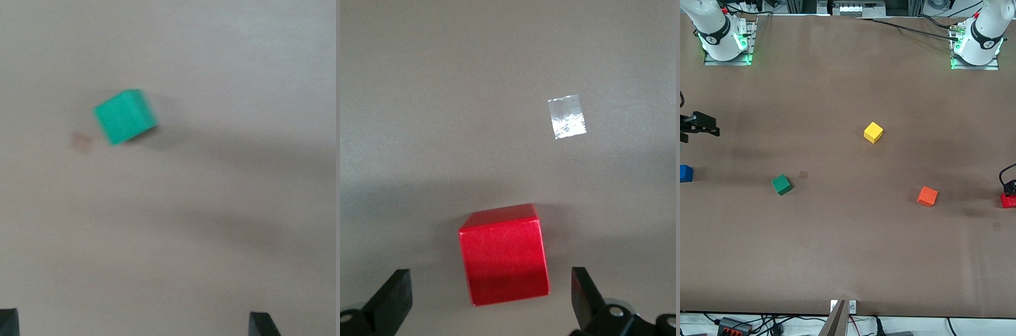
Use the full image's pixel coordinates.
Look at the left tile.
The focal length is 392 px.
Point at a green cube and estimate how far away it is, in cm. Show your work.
Location: (124, 117)
Edges: (101, 129), (149, 105)
Span in the image = sqrt((149 - 101)**2 + (129 - 105)**2) = 54 px
Actual span ~ 6.5 cm
Distance from the camera = focal length * actual span / span in the image = 392 * 6.5 / 54 = 47.2 cm
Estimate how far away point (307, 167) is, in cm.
45.2
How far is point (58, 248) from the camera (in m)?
0.569
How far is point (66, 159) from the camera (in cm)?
52.9
